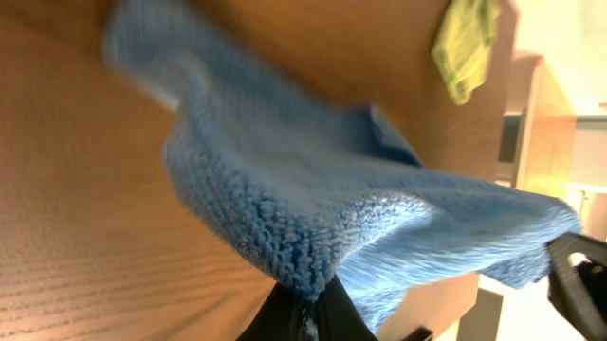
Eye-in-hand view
Q: Camera-to-spot at (63, 65) range? Reply in plain English.
A: The depth of the spot at (63, 65) is 17 cm.
Q: Tell me how much more distant the spot at (442, 121) is than the spot at (46, 325). Reply in plain English.
A: The additional distance from the camera to the spot at (442, 121), beyond the spot at (46, 325), is 36 cm.
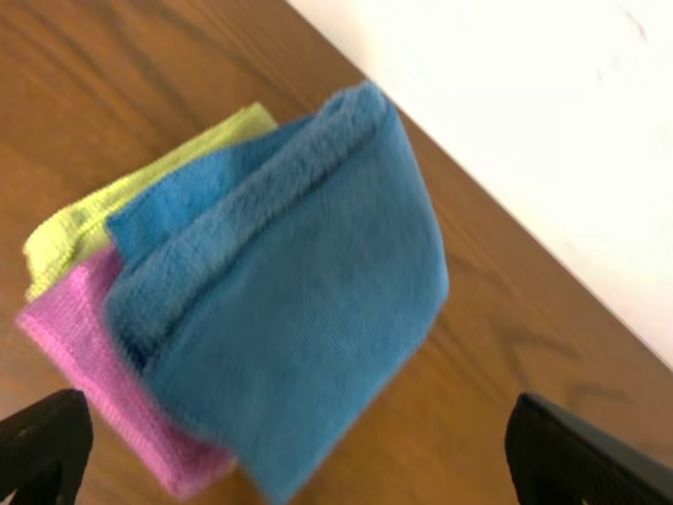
Q: Camera-to-spot at (467, 55) range? Reply in plain English.
A: The depth of the spot at (467, 55) is 34 cm.
Q: Tell me how much more distant the spot at (450, 229) is than the spot at (310, 232). Reply in plain English.
A: The additional distance from the camera to the spot at (450, 229), beyond the spot at (310, 232), is 20 cm.
